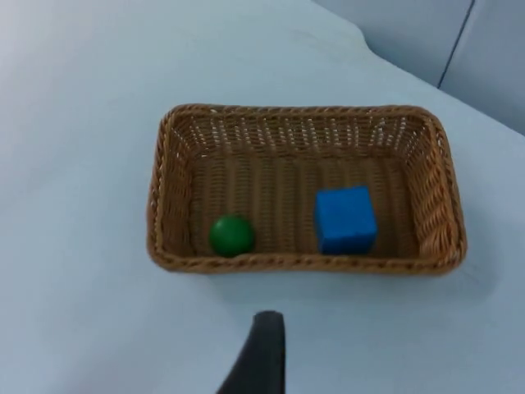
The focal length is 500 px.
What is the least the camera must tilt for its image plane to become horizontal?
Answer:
about 32°
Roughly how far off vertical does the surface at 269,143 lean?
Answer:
about 16°
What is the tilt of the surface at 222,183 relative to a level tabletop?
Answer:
about 1°
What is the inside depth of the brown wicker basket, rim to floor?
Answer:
about 0.053 m
